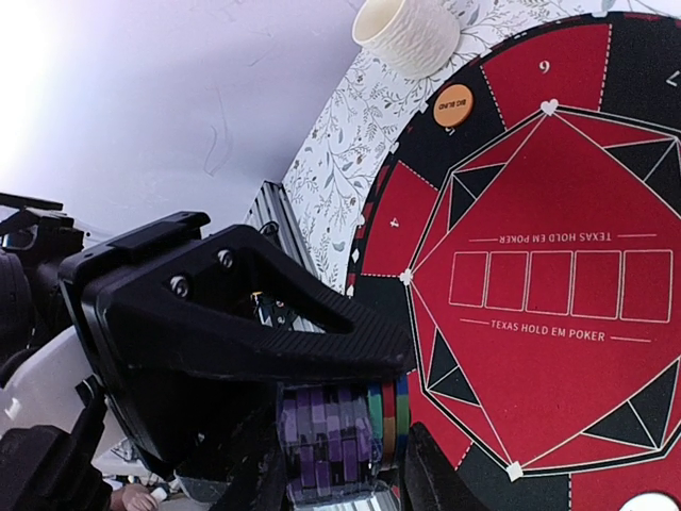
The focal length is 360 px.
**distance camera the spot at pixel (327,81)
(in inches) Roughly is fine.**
22 inches.

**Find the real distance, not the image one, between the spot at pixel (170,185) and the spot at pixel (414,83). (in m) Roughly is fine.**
0.47 metres.

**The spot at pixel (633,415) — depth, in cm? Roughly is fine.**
16 centimetres.

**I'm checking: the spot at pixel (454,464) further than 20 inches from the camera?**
No.

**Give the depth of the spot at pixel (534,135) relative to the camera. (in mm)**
259 millimetres.

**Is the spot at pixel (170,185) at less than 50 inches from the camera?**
Yes.

